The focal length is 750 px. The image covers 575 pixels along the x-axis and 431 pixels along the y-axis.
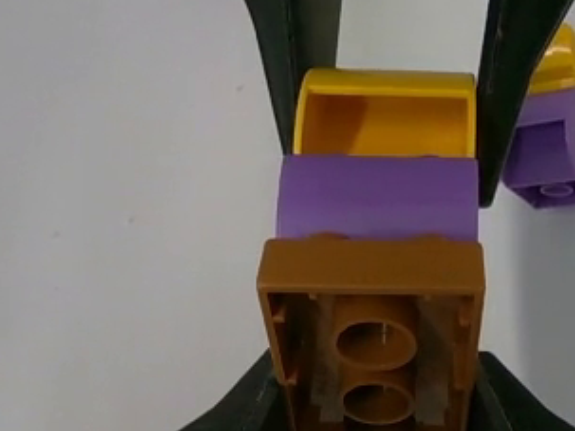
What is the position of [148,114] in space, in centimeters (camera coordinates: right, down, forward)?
(-9.2, -6.8, 53.0)

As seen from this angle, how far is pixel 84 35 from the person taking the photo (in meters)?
0.615

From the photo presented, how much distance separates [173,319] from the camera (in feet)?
1.494

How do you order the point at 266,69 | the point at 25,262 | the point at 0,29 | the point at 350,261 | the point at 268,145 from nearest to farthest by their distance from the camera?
the point at 350,261 → the point at 266,69 → the point at 268,145 → the point at 25,262 → the point at 0,29

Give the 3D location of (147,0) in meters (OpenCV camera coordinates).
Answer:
(-0.100, -0.155, 0.572)

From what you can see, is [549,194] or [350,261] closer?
[350,261]

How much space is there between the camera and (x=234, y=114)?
0.474m

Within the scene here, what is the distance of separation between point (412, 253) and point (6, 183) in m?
0.573

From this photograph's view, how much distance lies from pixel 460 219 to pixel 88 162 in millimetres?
478

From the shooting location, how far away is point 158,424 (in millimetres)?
439

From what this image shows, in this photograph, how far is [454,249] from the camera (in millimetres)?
106

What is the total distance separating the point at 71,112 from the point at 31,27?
4.96 inches

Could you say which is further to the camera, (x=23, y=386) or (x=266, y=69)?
(x=23, y=386)

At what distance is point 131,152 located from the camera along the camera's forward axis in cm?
53.0

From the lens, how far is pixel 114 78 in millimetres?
569

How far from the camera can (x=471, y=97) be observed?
13.3cm

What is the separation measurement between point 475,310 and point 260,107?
1.209 feet

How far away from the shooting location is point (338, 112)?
142 millimetres

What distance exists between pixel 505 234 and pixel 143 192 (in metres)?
0.261

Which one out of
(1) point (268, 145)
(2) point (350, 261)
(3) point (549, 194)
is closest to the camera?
(2) point (350, 261)

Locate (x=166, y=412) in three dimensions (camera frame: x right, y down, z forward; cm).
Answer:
(-6.9, 11.4, 43.7)

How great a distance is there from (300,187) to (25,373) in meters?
0.469

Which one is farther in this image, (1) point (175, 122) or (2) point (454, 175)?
(1) point (175, 122)
